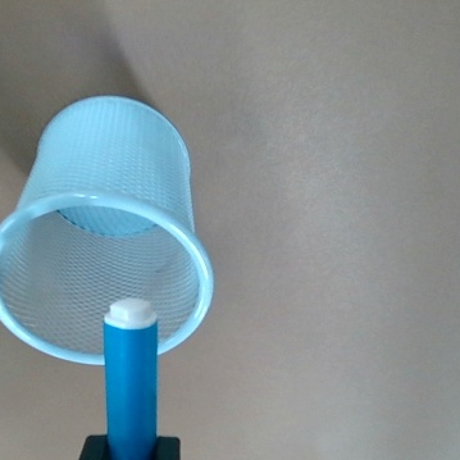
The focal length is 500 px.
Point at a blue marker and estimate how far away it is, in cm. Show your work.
Position in the image: (130, 327)
Edges: (109, 445), (153, 445)
Size in pixels = 153 - 109 = 44 px
Actual size ≈ 1.2 cm
Depth = focal length * actual size / size in pixels = 500 * 1.2 / 44 = 13.6 cm
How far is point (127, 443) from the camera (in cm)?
13.8
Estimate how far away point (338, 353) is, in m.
0.36
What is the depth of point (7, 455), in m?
0.46
